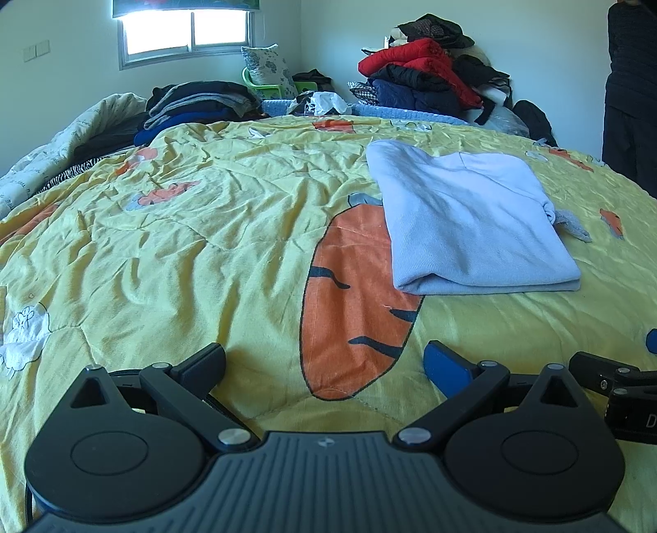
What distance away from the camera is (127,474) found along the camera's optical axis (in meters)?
0.04

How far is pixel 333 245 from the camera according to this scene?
0.22 m

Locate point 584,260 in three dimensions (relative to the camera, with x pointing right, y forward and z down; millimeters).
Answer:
(237, 207, -12)

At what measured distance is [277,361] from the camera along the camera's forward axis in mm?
143

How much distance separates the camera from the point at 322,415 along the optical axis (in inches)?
4.79

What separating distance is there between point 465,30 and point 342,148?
198.4 cm

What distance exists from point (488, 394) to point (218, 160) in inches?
16.34

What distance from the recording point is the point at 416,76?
1.23m

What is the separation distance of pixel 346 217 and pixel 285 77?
213.1 cm

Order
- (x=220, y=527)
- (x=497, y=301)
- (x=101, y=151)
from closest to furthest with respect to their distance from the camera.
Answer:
(x=220, y=527)
(x=497, y=301)
(x=101, y=151)

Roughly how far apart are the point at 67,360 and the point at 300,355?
0.466 feet

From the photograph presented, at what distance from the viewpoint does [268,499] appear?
42 millimetres

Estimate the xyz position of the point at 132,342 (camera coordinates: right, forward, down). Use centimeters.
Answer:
(-10.8, 14.5, 3.9)

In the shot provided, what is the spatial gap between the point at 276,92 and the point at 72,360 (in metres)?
2.08

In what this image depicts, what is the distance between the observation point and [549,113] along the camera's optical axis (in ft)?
4.57

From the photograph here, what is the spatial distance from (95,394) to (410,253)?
172 mm

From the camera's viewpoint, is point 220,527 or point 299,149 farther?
point 299,149

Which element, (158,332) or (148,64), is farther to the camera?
(148,64)

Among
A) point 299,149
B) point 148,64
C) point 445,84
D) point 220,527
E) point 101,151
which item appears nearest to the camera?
point 220,527

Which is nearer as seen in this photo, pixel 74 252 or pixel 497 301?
pixel 497 301

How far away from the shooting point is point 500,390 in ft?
0.25

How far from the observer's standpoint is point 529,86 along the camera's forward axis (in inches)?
54.69

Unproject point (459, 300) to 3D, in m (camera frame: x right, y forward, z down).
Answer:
(0.081, 0.173, 0.017)
